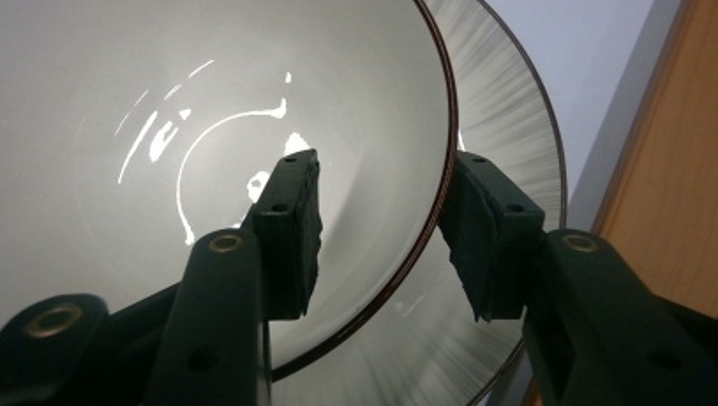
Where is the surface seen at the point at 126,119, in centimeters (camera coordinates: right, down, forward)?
(-8.7, -3.1, 14.2)

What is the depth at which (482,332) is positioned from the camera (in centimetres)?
11.6

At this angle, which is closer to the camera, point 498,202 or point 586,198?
point 498,202

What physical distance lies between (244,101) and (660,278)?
168 millimetres

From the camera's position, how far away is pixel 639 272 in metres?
0.14

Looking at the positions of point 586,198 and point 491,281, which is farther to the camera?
point 586,198

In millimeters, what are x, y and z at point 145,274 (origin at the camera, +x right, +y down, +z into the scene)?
(-76, 25, 135)

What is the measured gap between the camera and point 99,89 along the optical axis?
0.13m

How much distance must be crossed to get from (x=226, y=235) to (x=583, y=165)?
13.7cm

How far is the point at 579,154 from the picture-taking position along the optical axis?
0.15 meters

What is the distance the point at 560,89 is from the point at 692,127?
51 mm

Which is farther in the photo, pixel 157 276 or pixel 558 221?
pixel 157 276

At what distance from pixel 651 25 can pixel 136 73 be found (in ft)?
0.69

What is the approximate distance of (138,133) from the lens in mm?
143

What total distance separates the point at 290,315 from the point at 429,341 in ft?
0.20

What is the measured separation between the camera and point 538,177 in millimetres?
122

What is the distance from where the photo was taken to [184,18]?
0.457ft

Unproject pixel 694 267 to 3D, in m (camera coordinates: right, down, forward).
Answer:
(0.120, 0.023, 0.137)

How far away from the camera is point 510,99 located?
0.424 ft

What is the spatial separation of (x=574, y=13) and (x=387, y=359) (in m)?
0.16

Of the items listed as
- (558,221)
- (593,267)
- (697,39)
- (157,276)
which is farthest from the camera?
(697,39)

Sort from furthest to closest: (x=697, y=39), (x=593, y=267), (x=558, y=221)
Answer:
(x=697, y=39) > (x=558, y=221) > (x=593, y=267)

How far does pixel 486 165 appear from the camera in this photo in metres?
0.09
